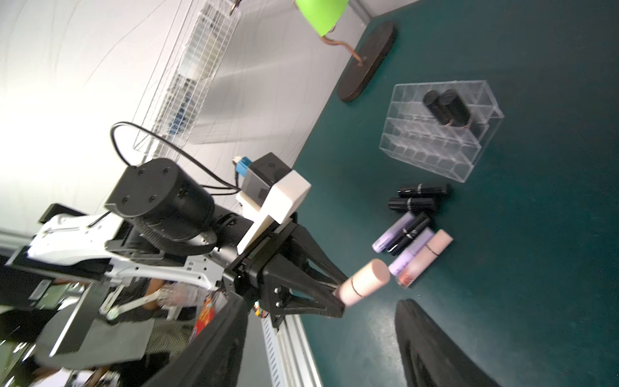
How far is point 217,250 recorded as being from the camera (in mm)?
240

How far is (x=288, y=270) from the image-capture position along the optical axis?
0.195 meters

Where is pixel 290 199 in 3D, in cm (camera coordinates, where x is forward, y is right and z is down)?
(16.8, -1.9, 0.8)

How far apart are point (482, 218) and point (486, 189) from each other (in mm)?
37

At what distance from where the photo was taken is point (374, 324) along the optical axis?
1.073ft

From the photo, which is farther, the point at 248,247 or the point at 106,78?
the point at 106,78

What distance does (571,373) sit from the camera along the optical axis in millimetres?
181

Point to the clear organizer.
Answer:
(442, 130)

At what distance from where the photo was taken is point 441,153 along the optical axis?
34.3 centimetres

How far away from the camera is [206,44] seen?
21.25 inches

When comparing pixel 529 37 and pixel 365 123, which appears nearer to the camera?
pixel 529 37

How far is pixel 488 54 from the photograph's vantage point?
34.6 cm

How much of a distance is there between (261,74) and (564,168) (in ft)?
2.216

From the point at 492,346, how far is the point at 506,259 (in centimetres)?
8.5

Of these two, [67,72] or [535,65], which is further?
[67,72]

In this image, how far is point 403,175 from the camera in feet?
1.275

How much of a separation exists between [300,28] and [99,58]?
0.514 meters

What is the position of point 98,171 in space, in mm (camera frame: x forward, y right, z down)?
(596, -598, -43)
